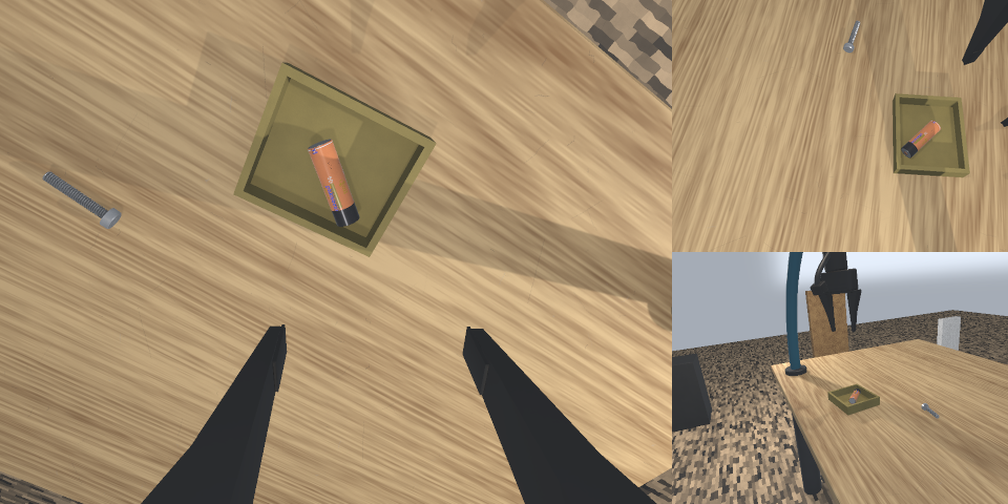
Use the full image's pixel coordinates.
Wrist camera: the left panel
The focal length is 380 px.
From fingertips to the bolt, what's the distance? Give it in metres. 0.318 m.
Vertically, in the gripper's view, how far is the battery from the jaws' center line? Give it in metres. 0.011 m up.
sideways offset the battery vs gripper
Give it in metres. 0.020 m left.
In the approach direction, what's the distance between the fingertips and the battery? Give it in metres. 0.187 m.
